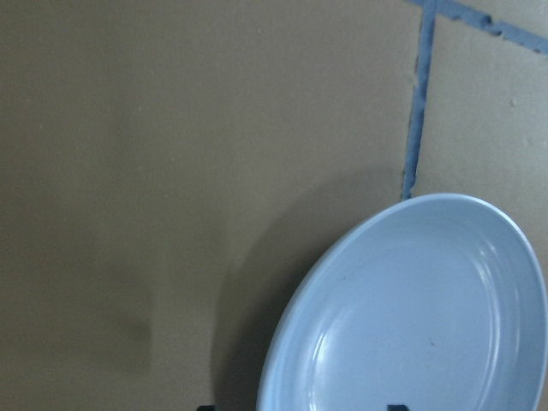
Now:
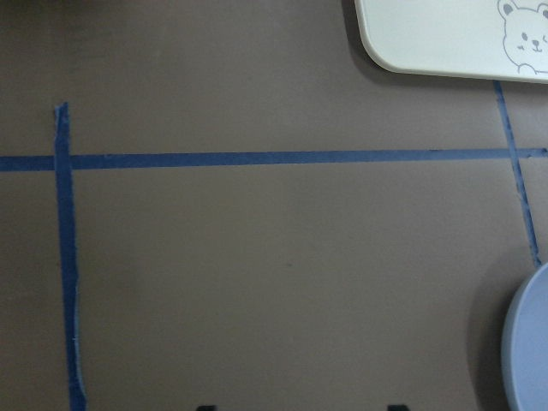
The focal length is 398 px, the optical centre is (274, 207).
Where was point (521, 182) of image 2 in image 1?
[425, 58]
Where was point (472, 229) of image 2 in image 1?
[299, 111]
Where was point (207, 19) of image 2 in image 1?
out of view
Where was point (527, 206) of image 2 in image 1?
[421, 103]
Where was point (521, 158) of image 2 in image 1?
[441, 17]
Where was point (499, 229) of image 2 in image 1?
[356, 127]
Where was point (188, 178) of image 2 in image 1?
out of view
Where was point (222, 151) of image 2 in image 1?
out of view
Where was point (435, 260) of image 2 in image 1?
[197, 146]
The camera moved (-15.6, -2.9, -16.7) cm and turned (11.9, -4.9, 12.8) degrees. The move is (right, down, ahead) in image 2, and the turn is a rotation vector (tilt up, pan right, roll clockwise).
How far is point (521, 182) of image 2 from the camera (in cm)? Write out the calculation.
In image 1: (425, 58)
Lens distortion: small
With the camera's turn undone = (425, 58) rotated by (-11.9, 4.9, -12.8) degrees = (427, 111)
Parallax in x = 427 - 521 = -94 px
Pixels from centre = 427 - 274 = 153 px
Depth = (focal length * move right - pixels from centre * move ahead) / parallax = (398 * (-15.6) - 153 * (-16.7)) / (-94) = (-6208.8 - (-2555.1)) / (-94) = -3653.7 / (-94) = 38.9 cm
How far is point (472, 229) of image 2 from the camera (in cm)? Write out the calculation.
In image 1: (299, 111)
Lens distortion: small
With the camera's turn undone = (299, 111) rotated by (-11.9, 4.9, -12.8) degrees = (320, 188)
Parallax in x = 320 - 472 = -152 px
Pixels from centre = 320 - 274 = 46 px
Depth = (focal length * move right - pixels from centre * move ahead) / parallax = (398 * (-15.6) - 46 * (-16.7)) / (-152) = (-6208.8 - (-768.2)) / (-152) = -5440.6 / (-152) = 35.8 cm
